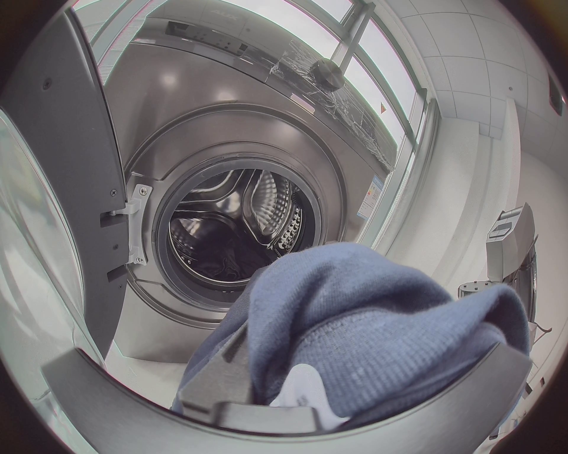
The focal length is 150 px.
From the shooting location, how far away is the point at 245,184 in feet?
1.627

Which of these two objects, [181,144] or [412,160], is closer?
[181,144]

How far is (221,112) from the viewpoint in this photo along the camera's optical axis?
0.166 metres

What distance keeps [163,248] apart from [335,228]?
34.7cm

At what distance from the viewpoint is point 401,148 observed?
1523mm

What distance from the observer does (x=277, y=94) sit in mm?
177

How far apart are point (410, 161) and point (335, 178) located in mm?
2156

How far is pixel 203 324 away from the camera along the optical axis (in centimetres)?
29.1

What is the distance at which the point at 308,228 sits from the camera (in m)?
0.334

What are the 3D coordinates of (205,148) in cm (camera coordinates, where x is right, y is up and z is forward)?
(-10.7, 10.5, 18.0)

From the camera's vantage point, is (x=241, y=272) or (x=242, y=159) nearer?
(x=242, y=159)

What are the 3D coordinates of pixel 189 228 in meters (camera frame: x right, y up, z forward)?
(-0.331, -0.008, 0.484)

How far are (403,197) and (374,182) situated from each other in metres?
1.927

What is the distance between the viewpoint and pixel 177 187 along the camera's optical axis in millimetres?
180

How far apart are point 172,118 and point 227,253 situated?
0.337 metres

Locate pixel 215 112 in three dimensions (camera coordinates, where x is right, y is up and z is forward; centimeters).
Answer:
(-9.0, 14.8, 16.2)

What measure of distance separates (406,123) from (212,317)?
7.992 feet

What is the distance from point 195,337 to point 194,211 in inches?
14.94

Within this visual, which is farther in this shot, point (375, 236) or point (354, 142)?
point (375, 236)

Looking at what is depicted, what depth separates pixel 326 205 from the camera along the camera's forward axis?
0.312 metres

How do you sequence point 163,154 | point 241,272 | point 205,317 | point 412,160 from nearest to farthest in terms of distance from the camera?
point 163,154, point 205,317, point 241,272, point 412,160

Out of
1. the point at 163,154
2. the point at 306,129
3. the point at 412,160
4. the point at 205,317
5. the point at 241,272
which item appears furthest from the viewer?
the point at 412,160

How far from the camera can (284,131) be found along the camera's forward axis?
212 mm
